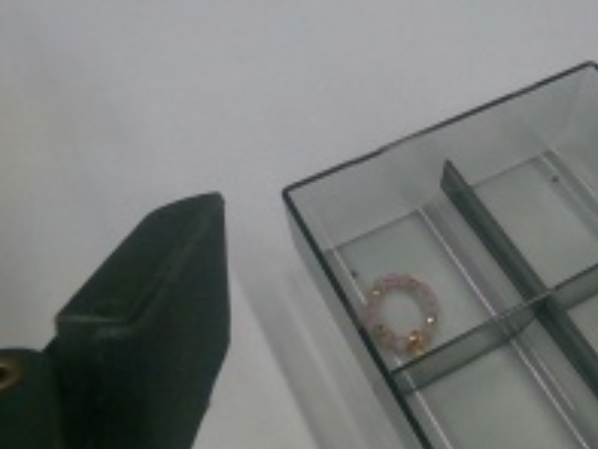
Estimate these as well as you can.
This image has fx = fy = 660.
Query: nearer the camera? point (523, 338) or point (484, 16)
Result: Point (523, 338).
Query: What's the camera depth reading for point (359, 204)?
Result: 233 millimeters.
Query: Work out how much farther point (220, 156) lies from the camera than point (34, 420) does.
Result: 216 millimeters.
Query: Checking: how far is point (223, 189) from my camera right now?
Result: 270 millimeters.
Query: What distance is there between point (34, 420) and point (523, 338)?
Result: 185 millimeters.
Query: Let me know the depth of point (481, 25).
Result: 313 millimeters.
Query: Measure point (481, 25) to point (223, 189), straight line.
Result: 152 millimeters.
